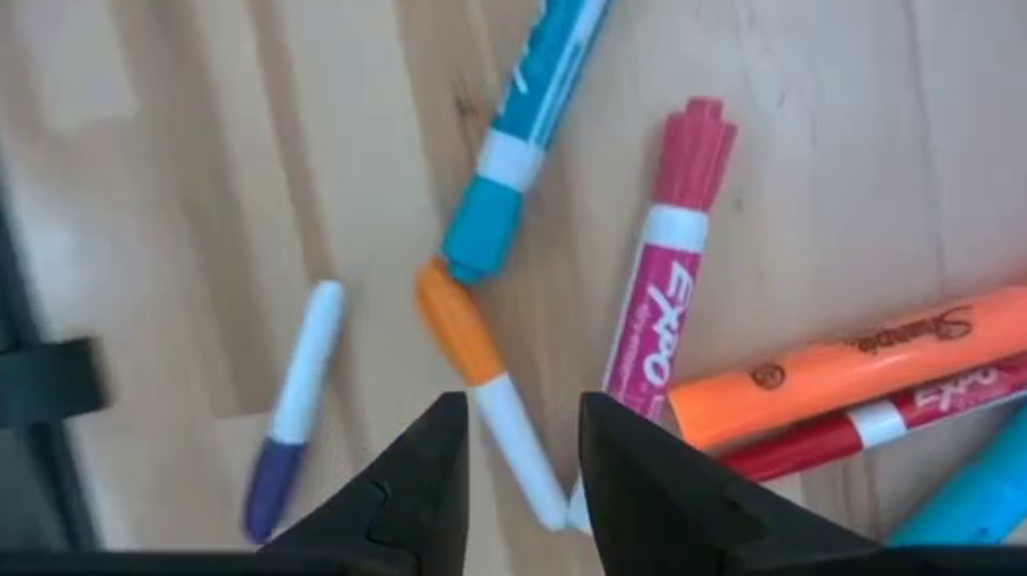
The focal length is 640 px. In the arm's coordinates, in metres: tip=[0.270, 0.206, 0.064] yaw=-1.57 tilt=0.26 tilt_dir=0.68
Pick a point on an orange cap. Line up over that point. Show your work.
Orange cap: pixel (445, 303)
Spot straight below the gripper: (544, 325)
Offset right in the picture ≈ -0.028 m
Offset up in the picture ≈ 0.007 m
Picture right, in the arm's axes = (cos(yaw), sin(yaw)) = (cos(-1.57), sin(-1.57)) = (0.001, -1.000)
Picture up, in the arm's axes = (-sin(yaw), cos(yaw)) = (1.000, 0.001)
Move = offset right × picture right + offset up × picture up = -0.028 × (0.001, -1.000) + 0.007 × (1.000, 0.001) = (0.007, 0.028) m
Goal = tip + move = (0.270, 0.206) + (0.007, 0.028) = (0.277, 0.234) m
Length of the move = √(0.007² + 0.028²) = 0.029 m
Already lined up (within 0.02 m)? 0.029 ≥ 0.02, so no
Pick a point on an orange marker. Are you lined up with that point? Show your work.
Orange marker: pixel (935, 343)
Spot straight below the gripper: (544, 325)
Offset right in the picture ≈ 0.098 m
Offset up in the picture ≈ 0.002 m
Picture right, in the arm's axes = (cos(yaw), sin(yaw)) = (cos(-1.57), sin(-1.57)) = (0.001, -1.000)
Picture up, in the arm's axes = (-sin(yaw), cos(yaw)) = (1.000, 0.001)
Move = offset right × picture right + offset up × picture up = 0.098 × (0.001, -1.000) + 0.002 × (1.000, 0.001) = (0.002, -0.098) m
Goal = tip + move = (0.270, 0.206) + (0.002, -0.098) = (0.272, 0.108) m
Length of the move = √(0.002² + (-0.098)²) = 0.098 m
Lined up (within 0.02 m)? 0.098 ≥ 0.02, so no
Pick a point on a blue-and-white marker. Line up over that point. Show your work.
Blue-and-white marker: pixel (484, 262)
Spot straight below the gripper: (544, 325)
Offset right in the picture ≈ -0.016 m
Offset up in the picture ≈ 0.019 m
Picture right, in the arm's axes = (cos(yaw), sin(yaw)) = (cos(-1.57), sin(-1.57)) = (0.001, -1.000)
Picture up, in the arm's axes = (-sin(yaw), cos(yaw)) = (1.000, 0.001)
Move = offset right × picture right + offset up × picture up = -0.016 × (0.001, -1.000) + 0.019 × (1.000, 0.001) = (0.019, 0.016) m
Goal = tip + move = (0.270, 0.206) + (0.019, 0.016) = (0.289, 0.222) m
Length of the move = √(0.019² + 0.016²) = 0.025 m
Already lined up (within 0.02 m)? 0.025 ≥ 0.02, so no
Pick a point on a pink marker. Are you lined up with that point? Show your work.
Pink marker: pixel (699, 136)
Spot straight below the gripper: (544, 325)
Offset right in the picture ≈ 0.038 m
Offset up in the picture ≈ 0.053 m
Picture right, in the arm's axes = (cos(yaw), sin(yaw)) = (cos(-1.57), sin(-1.57)) = (0.001, -1.000)
Picture up, in the arm's axes = (-sin(yaw), cos(yaw)) = (1.000, 0.001)
Move = offset right × picture right + offset up × picture up = 0.038 × (0.001, -1.000) + 0.053 × (1.000, 0.001) = (0.053, -0.038) m
Goal = tip + move = (0.270, 0.206) + (0.053, -0.038) = (0.323, 0.168) m
Length of the move = √(0.053² + (-0.038)²) = 0.065 m
Lined up (within 0.02 m)? 0.065 ≥ 0.02, so no
